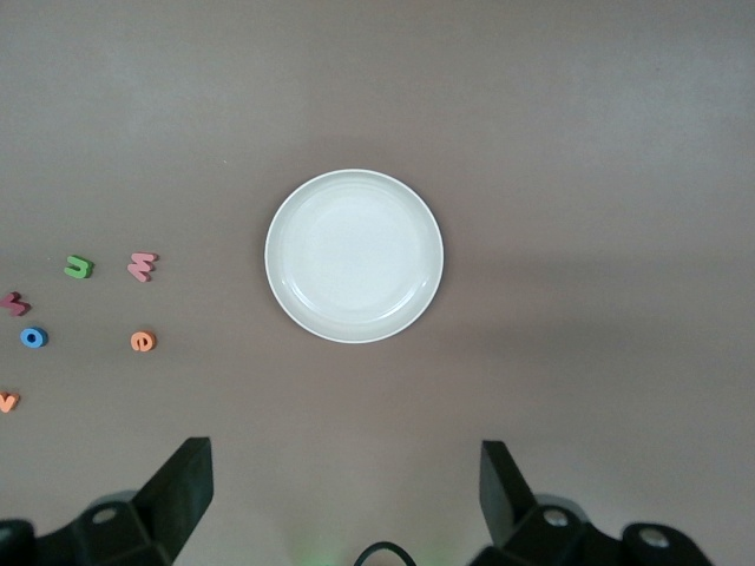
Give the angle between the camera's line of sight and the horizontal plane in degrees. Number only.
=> 75
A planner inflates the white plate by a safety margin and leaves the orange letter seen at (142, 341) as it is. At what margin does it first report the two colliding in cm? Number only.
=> 16.2
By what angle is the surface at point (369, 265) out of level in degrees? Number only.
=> 1
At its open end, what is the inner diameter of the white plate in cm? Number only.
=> 18.8
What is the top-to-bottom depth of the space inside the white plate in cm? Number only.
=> 1.9
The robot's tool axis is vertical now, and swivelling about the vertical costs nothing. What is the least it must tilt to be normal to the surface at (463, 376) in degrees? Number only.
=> 0
